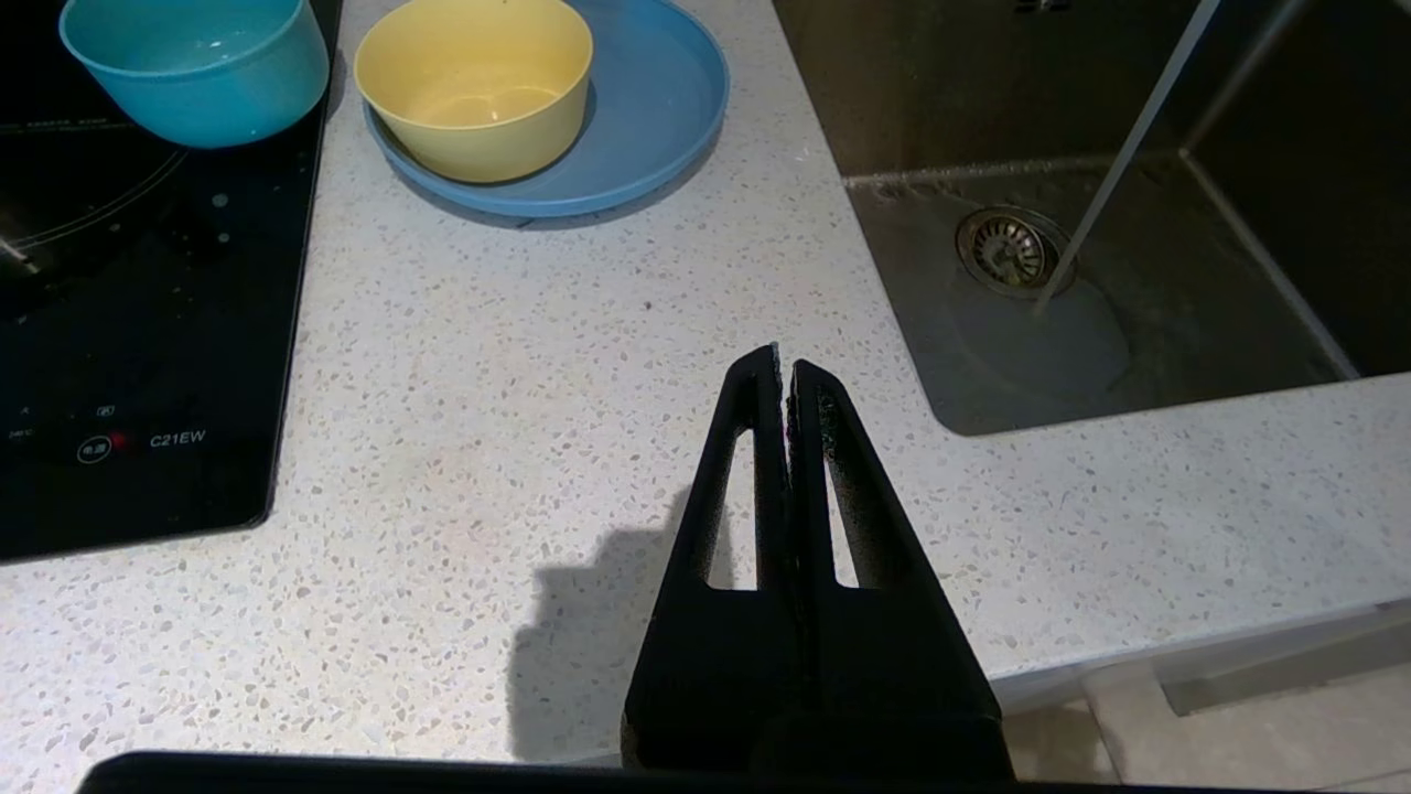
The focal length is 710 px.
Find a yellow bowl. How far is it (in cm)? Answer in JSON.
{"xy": [467, 64], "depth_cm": 39.8}
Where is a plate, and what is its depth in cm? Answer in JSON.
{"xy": [658, 78], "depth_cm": 41.4}
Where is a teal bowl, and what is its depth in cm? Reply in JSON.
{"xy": [207, 67], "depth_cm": 32.8}
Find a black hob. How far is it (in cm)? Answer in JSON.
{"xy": [154, 229], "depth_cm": 34.9}
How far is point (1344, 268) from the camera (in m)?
0.589
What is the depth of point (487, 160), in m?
0.354
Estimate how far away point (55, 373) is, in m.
0.306
